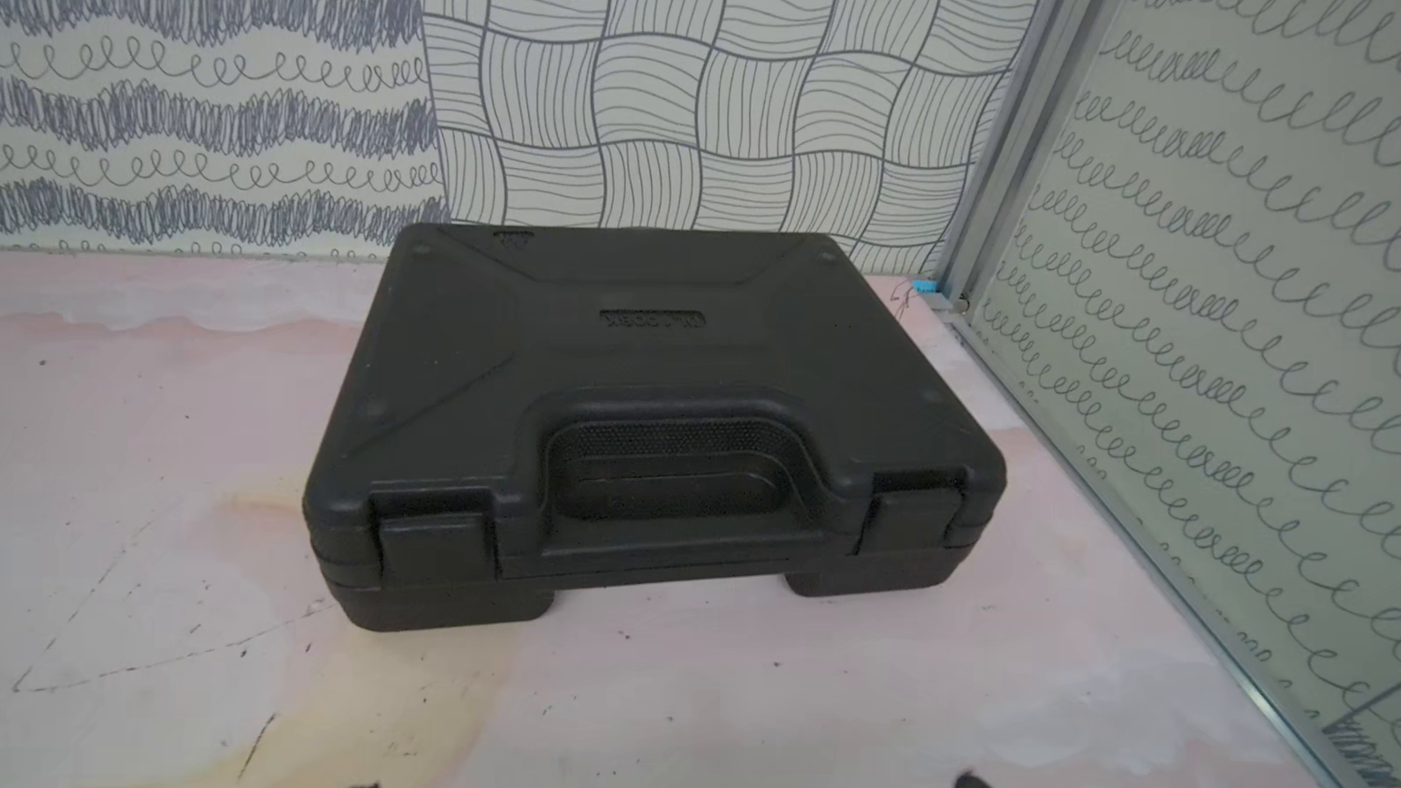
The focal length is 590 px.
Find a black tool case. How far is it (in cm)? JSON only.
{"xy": [639, 367], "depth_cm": 22.4}
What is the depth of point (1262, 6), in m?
0.29
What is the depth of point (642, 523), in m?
0.20
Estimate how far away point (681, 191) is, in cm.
42.6
